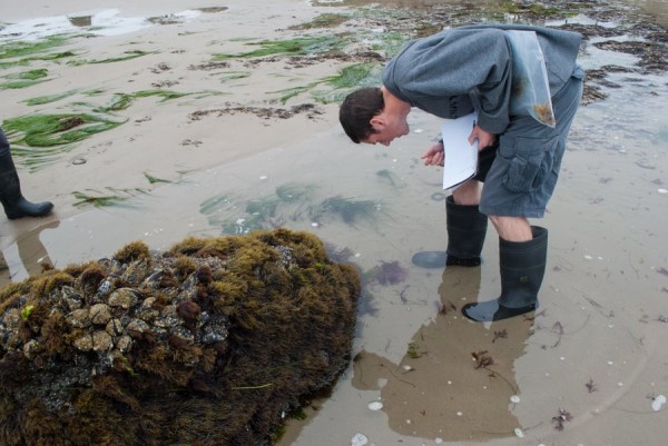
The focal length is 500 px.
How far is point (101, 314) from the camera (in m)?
2.129
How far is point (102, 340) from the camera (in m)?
2.072
